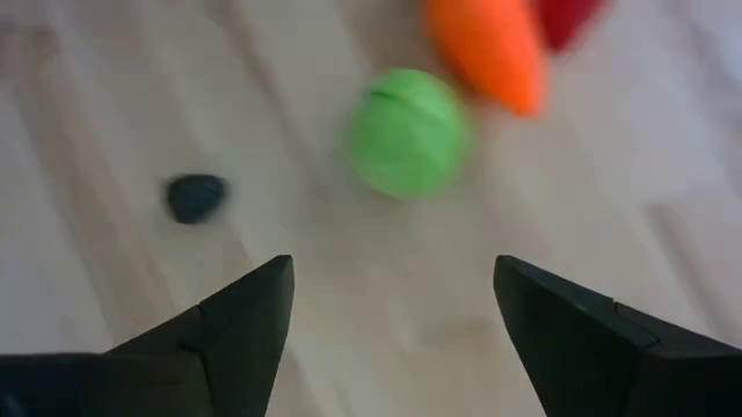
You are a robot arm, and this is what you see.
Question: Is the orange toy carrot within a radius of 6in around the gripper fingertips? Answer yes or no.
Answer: Yes

